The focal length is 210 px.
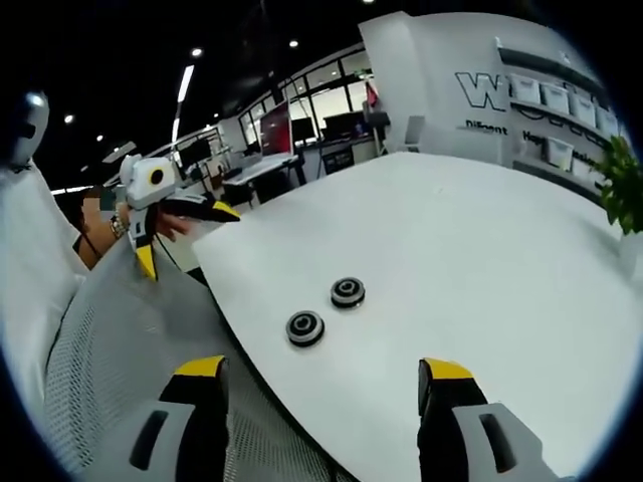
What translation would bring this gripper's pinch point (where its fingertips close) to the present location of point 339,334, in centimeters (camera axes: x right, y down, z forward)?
(1.3, 2.8, 10.4)

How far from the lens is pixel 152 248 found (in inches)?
7.63

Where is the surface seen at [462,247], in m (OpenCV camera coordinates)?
(0.233, -0.015, 0.305)

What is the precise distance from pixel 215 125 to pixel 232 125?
44.7 cm

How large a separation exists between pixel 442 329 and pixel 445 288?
2.62 inches

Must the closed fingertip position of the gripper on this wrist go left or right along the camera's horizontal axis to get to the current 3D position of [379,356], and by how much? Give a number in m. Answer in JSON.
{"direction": "right", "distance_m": 0.052}

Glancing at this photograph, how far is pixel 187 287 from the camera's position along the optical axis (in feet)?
0.995

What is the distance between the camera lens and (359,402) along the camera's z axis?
0.526 ft

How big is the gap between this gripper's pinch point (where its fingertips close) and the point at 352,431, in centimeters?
9.3

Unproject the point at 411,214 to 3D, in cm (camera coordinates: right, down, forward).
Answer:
(18.8, -9.0, 42.8)

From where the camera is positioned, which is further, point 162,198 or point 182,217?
point 182,217

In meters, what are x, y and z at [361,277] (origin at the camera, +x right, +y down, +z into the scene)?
(0.053, 0.031, 0.300)

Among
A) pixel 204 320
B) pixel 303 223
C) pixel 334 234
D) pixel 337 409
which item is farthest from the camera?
pixel 303 223

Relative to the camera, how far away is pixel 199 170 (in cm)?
293.6

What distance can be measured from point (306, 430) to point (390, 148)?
258.9 cm

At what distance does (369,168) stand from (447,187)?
0.399m

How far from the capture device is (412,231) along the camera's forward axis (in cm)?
37.4

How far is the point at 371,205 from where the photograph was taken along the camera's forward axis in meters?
0.504

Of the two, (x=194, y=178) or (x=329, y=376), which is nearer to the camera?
(x=329, y=376)

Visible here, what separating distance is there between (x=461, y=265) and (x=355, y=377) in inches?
8.78

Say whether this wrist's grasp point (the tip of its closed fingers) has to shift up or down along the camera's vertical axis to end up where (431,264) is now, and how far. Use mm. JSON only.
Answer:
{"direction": "up", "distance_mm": 49}

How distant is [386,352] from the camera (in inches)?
7.77

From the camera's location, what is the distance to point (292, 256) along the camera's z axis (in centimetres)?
38.2

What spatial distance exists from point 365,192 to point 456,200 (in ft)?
0.852

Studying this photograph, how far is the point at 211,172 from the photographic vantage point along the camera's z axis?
3244mm

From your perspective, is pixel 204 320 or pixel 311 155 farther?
pixel 311 155

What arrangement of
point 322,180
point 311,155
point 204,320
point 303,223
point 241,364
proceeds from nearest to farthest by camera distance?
point 241,364
point 204,320
point 303,223
point 322,180
point 311,155
